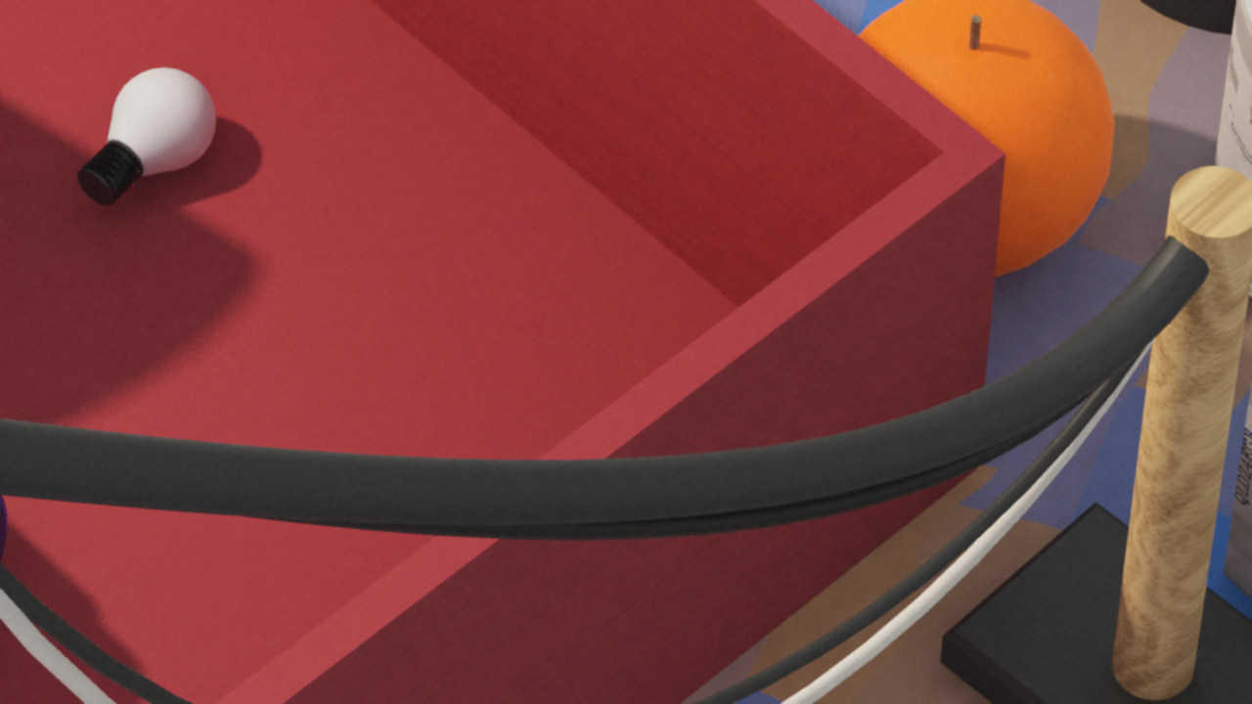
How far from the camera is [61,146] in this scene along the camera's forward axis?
1.461m

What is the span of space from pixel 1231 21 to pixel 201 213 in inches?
10.41

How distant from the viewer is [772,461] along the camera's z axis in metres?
1.120

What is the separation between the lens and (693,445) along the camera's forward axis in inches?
50.66

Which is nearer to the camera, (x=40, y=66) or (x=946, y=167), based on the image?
(x=946, y=167)

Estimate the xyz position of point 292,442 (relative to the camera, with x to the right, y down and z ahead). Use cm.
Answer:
(-8.0, 2.2, 140.6)

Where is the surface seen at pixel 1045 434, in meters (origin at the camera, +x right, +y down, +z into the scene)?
(0.101, 0.020, 1.412)

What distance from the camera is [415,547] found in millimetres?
1388

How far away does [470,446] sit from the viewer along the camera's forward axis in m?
1.406

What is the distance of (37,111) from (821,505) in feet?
1.239

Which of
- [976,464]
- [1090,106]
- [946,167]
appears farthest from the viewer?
[1090,106]

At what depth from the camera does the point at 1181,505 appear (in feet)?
4.222

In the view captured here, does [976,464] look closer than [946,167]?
Yes

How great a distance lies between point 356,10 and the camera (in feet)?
4.881

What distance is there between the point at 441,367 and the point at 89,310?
88 millimetres

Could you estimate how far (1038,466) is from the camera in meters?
1.228

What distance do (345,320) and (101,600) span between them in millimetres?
99

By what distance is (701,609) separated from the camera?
52.83 inches

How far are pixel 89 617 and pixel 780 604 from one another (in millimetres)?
162

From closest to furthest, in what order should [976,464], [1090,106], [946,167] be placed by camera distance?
[976,464]
[946,167]
[1090,106]

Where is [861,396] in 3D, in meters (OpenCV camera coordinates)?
(0.053, 0.010, 1.334)

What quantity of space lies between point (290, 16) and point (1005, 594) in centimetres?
25.4
